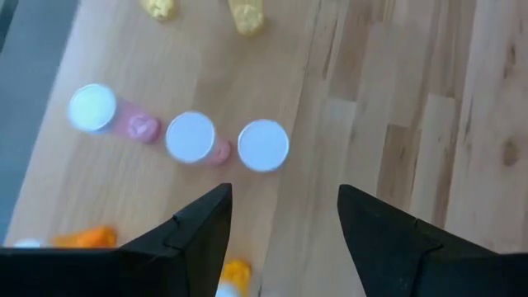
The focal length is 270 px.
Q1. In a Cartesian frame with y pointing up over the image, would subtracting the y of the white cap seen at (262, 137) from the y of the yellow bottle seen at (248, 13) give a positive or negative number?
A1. positive

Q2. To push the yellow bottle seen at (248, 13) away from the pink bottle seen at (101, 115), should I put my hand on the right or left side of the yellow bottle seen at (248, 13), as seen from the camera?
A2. left

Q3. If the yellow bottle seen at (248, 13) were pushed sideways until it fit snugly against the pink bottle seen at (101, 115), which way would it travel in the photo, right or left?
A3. left

